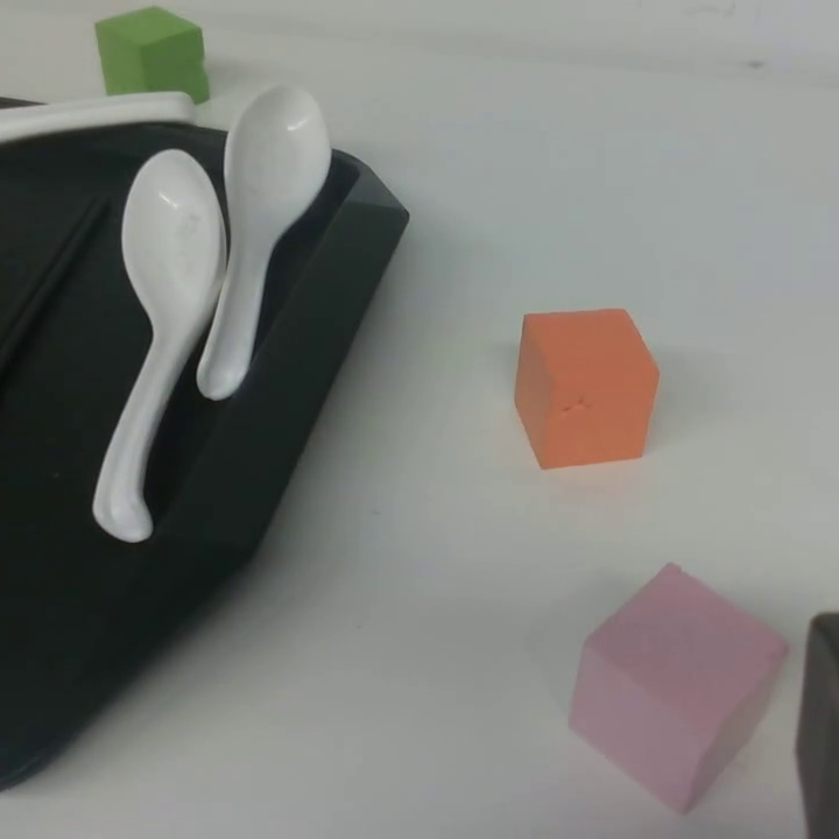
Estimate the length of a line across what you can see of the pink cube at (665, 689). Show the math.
Actual span: about 4.5 cm
Endpoints: (610, 759), (735, 604)
Apparent span = sqrt((735 - 610)^2 + (759 - 604)^2) = 199 px
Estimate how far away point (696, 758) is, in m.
0.213
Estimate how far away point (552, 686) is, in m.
0.258
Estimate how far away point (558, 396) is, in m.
0.294
